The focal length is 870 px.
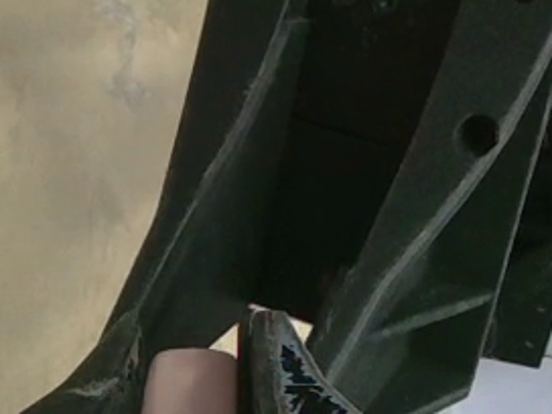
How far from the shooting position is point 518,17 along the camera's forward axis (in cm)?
17.6

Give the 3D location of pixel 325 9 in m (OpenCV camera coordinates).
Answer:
(0.011, -0.046, 0.200)

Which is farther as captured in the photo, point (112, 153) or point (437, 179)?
point (112, 153)

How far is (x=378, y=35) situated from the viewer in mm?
198

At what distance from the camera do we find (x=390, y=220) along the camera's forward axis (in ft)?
0.55

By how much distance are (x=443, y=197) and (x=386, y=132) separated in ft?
0.12

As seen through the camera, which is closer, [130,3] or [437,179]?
[437,179]

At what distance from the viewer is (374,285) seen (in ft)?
0.53

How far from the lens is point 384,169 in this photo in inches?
7.93

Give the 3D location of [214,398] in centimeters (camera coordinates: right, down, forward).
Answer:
(-0.8, 2.4, 10.9)

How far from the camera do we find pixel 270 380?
10.7 centimetres

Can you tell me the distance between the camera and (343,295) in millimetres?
159

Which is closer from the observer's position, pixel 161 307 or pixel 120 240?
pixel 161 307

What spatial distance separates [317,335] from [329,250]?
55 mm

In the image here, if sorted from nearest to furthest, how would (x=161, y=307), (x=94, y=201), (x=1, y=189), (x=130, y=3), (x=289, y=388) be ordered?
(x=289, y=388) < (x=161, y=307) < (x=1, y=189) < (x=94, y=201) < (x=130, y=3)

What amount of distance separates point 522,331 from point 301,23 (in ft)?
0.57

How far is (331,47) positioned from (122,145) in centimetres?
23.7

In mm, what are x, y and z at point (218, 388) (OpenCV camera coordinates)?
(-7, 23, 111)

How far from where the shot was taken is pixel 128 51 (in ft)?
1.42

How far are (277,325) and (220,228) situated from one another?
0.05m

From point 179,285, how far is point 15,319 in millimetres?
201

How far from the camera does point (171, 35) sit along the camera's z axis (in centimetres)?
46.7

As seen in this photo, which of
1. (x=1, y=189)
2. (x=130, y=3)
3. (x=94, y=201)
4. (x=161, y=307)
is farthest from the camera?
(x=130, y=3)
